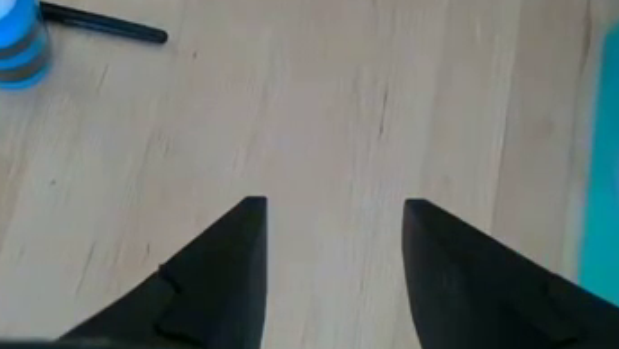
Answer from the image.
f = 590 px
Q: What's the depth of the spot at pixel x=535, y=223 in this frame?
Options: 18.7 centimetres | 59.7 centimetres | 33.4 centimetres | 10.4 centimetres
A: 33.4 centimetres
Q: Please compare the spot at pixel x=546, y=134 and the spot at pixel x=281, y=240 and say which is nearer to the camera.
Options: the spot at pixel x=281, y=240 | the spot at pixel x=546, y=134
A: the spot at pixel x=281, y=240
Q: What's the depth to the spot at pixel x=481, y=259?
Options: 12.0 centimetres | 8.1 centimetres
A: 8.1 centimetres
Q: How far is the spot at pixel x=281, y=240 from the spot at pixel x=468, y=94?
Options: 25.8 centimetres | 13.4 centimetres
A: 13.4 centimetres
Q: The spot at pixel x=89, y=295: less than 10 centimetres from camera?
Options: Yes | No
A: No
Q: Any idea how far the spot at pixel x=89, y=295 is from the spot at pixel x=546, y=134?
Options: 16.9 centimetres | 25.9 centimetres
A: 25.9 centimetres
